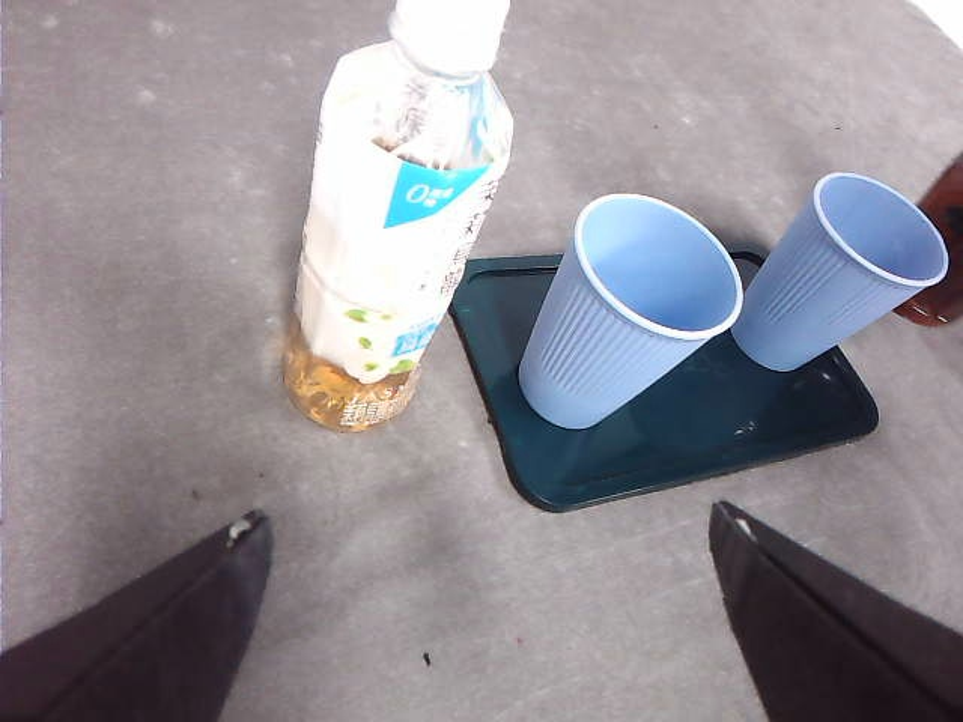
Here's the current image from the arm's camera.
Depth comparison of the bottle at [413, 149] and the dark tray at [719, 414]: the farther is the dark tray.
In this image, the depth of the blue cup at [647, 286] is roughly 13.8 inches.
